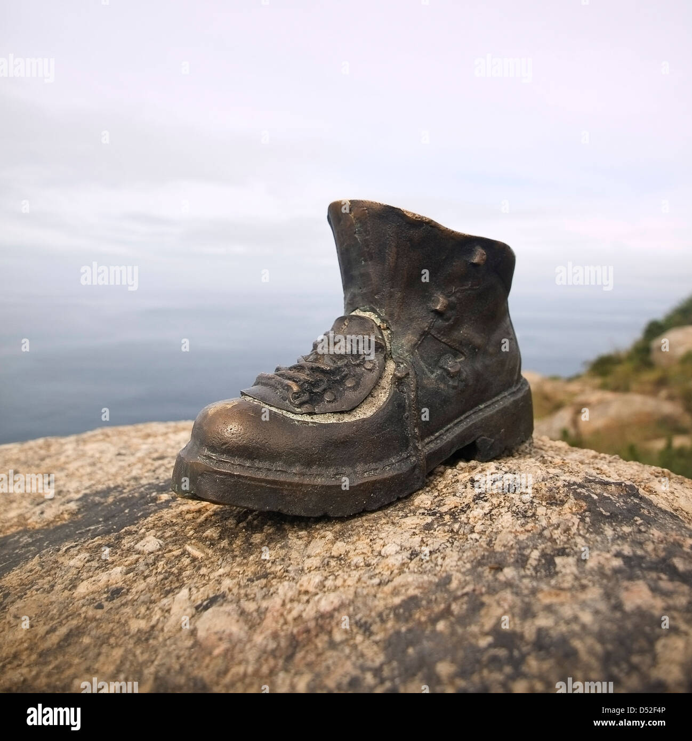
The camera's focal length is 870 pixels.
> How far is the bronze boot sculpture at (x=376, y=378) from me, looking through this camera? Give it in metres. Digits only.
0.689
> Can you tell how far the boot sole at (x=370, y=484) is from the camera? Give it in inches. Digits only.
26.1
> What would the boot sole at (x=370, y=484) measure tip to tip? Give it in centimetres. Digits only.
27.5
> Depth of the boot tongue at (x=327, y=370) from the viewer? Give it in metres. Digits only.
0.681
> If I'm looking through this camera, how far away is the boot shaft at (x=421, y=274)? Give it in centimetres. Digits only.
71.4
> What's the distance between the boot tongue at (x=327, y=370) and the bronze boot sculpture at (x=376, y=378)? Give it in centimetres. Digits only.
4.0
